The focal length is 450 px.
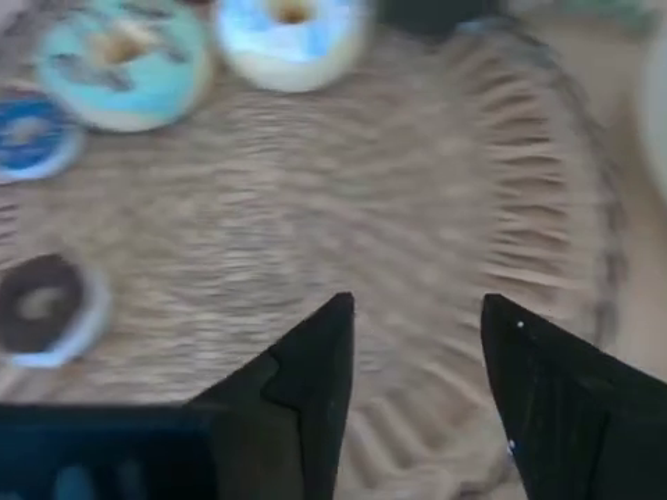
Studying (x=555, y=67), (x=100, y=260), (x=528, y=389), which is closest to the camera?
(x=528, y=389)

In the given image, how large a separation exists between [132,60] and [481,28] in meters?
0.20

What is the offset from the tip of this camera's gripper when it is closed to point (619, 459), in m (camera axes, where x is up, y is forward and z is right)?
(-0.008, -0.055, 0.016)

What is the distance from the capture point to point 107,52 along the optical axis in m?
0.24

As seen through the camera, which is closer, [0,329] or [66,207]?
[0,329]

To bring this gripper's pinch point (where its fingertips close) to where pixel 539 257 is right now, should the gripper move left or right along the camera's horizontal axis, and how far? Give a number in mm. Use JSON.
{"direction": "right", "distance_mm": 85}

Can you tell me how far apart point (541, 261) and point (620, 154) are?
0.08 m

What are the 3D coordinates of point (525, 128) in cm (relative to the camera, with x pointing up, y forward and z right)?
(6.8, 24.5, 10.8)

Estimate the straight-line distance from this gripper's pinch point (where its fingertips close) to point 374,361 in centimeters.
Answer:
10.5

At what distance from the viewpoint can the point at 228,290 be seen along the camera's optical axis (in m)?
0.22

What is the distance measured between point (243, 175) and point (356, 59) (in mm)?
97

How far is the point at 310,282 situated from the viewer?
22.2 centimetres

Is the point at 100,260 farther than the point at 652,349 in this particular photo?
Yes

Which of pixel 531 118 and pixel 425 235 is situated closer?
pixel 425 235

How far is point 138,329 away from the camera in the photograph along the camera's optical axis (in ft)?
0.72

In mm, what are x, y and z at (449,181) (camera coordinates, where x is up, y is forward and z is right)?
(37, 235, 62)

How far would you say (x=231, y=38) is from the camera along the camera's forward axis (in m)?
0.24

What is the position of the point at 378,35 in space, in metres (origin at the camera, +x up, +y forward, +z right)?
(0.130, 0.270, 0.027)

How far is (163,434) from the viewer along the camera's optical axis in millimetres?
37

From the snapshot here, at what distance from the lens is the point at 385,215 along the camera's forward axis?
0.757 feet

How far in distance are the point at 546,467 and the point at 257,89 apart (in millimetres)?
241

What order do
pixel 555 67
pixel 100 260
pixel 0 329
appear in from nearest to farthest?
pixel 0 329, pixel 100 260, pixel 555 67

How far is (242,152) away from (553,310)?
18.0 cm

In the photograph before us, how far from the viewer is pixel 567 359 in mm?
69

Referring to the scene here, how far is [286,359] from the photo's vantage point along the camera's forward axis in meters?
0.07

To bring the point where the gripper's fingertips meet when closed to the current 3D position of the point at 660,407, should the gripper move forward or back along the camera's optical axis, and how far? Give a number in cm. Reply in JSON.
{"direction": "back", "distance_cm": 5.4}

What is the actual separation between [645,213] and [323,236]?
17.2 centimetres
